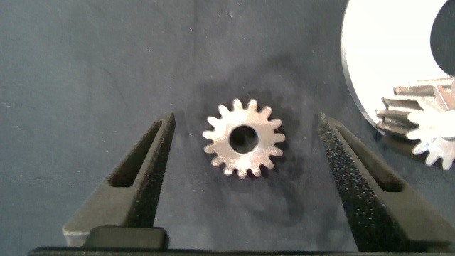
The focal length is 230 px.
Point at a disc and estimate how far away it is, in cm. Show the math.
Pixel: (387, 57)
Endpoints: (342, 62), (435, 62)
Apparent size = 435 − 342 = 93 px
Physical size ≈ 4.8 cm
Distance = focal length × physical size / apparent size = 230 × 4.8 / 93 = 11.9 cm
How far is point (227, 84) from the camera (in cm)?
13.8
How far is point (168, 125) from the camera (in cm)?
11.3
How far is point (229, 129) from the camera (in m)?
0.124
